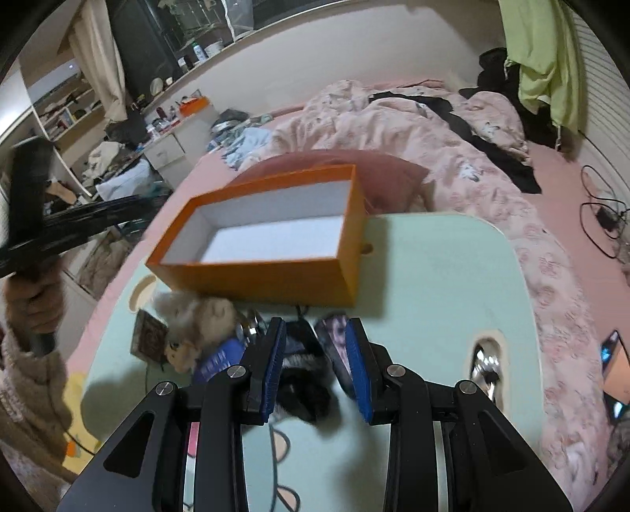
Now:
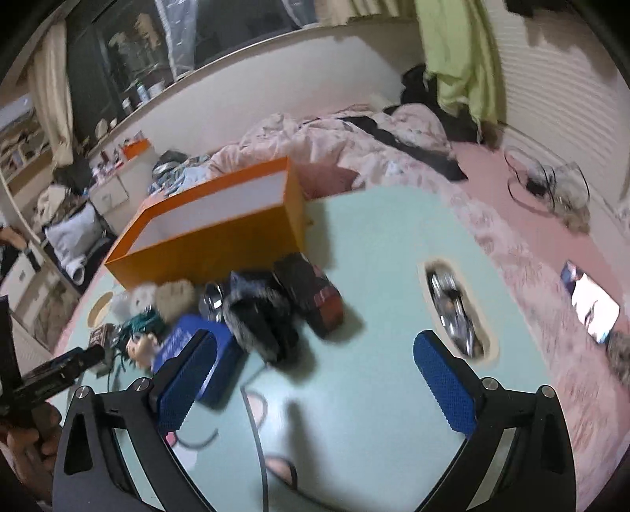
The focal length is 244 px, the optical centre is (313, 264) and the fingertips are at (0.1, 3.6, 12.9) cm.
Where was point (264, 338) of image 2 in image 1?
[297, 413]
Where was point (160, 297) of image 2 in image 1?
[200, 315]
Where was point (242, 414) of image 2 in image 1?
[266, 446]
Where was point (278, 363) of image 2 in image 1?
[307, 421]
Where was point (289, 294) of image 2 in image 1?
[325, 354]
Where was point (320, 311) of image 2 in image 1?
[354, 388]
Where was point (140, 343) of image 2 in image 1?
[179, 350]
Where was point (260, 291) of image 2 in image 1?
[297, 360]
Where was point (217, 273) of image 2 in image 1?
[260, 298]
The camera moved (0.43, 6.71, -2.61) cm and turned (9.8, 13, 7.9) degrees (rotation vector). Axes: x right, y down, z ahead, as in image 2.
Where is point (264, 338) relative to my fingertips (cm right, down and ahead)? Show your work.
Same point in image 1: (297, 413)
Lens distortion: too large to triangulate
Estimated depth ≈ 12.9 cm
Right of the camera ≈ -2.7 cm
Down from the camera ≈ 4.1 cm
From the fingertips = (right, down, depth) - fingertips = (-2.7, 4.1, 12.9) - (0.1, 3.6, 12.9) = (-2.8, 0.5, 0.0) cm
Would the fingertips close on that exact spot? maybe
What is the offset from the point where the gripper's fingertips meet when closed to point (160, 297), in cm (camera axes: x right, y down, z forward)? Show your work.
Same point in image 1: (200, 315)
Lens distortion: noticeable, but triangulation still works here
Corrected for the turn = (200, 315) rotated by (-9.8, -13, -7.9) degrees = (127, 396)
Disparity in y = 396 - 297 = 99 px
Pixels from centre = 396 - 264 = 132 px
Depth = (focal length × move down - pixels from centre × move ahead) / disparity = (244 × 6.71 - 132 × (-2.61)) / 99 = (1637.24 - (-344.52)) / 99 = 1981.76 / 99 = 20.0 cm
Right of the camera ≈ -14.8 cm
Down from the camera ≈ 3.2 cm
From the fingertips = (right, down, depth) - fingertips = (-14.8, 3.2, 20.0) - (0.1, 3.6, 12.9) = (-14.9, -0.4, 7.1) cm
Would the fingertips close on that exact spot? no
